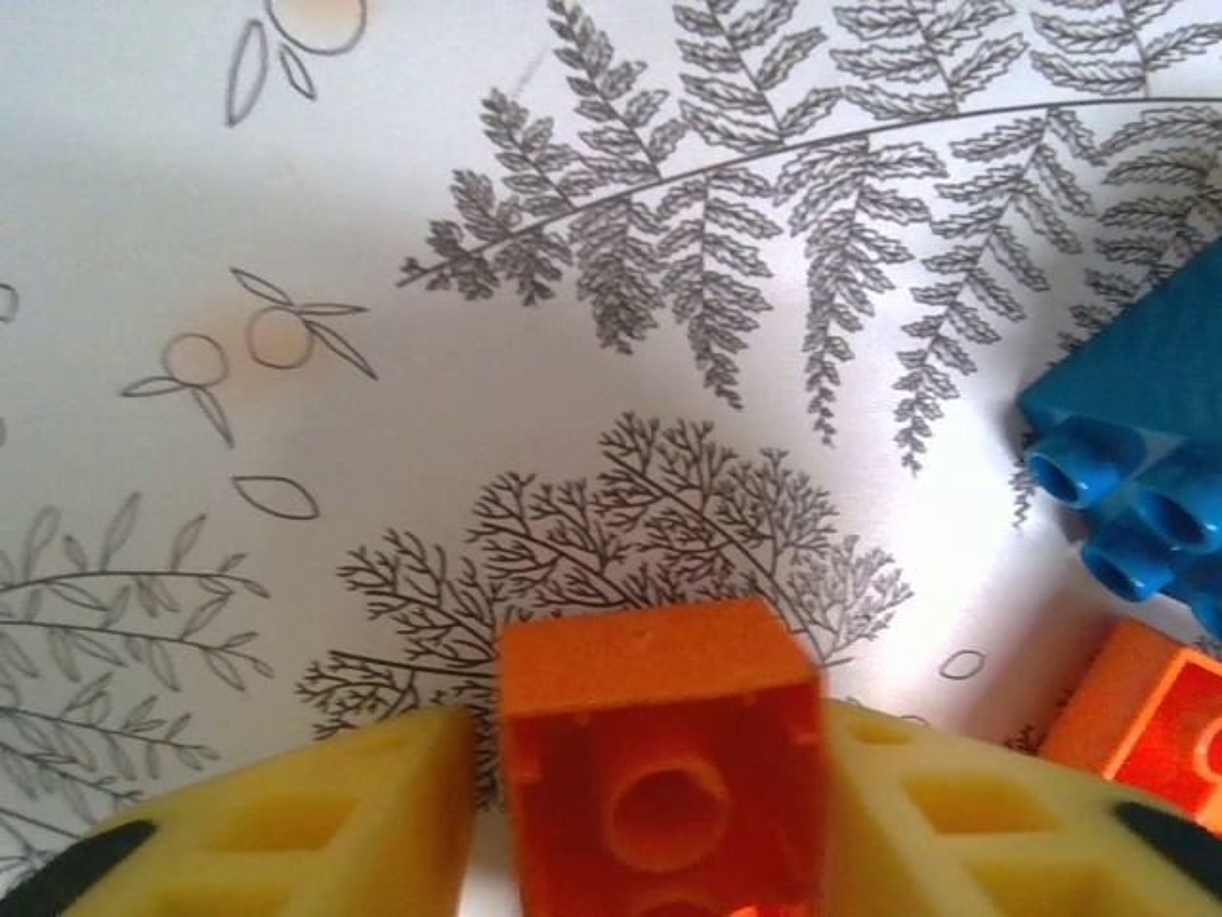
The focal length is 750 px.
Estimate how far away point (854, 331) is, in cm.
9.0
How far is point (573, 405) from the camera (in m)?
0.086
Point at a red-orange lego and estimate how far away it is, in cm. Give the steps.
Location: (663, 768)
Endpoints: (503, 768), (822, 754)
Size in the image = √((822 − 503)² + (768 − 754)²) = 319 px
True size ≈ 3.3 cm
Distance = focal length × true size ÷ size in the image = 750 × 3.3 ÷ 319 = 7.8 cm
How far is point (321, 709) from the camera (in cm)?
8.9
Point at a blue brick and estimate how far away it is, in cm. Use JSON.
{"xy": [1127, 415], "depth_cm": 7.9}
